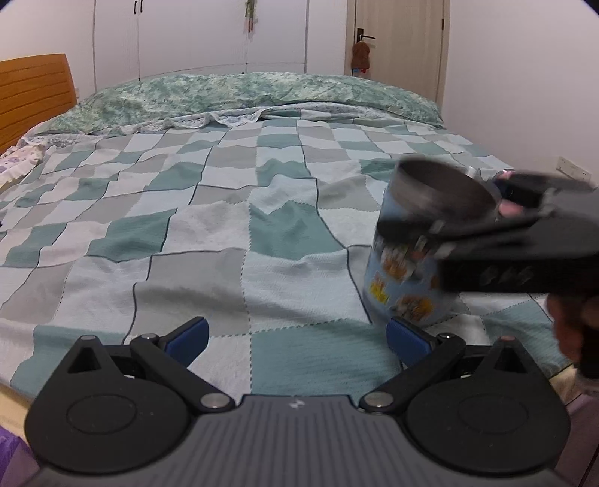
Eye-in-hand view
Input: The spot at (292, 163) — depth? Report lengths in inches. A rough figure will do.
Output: 20in, roughly.
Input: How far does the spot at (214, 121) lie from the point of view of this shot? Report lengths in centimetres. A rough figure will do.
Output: 81cm, roughly.
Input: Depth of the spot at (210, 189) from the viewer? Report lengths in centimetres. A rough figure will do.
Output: Depth: 41cm.
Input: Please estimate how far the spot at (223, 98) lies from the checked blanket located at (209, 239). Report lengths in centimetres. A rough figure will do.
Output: About 82cm.
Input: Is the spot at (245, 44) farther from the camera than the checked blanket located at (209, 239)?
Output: yes
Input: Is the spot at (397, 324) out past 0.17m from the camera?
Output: no
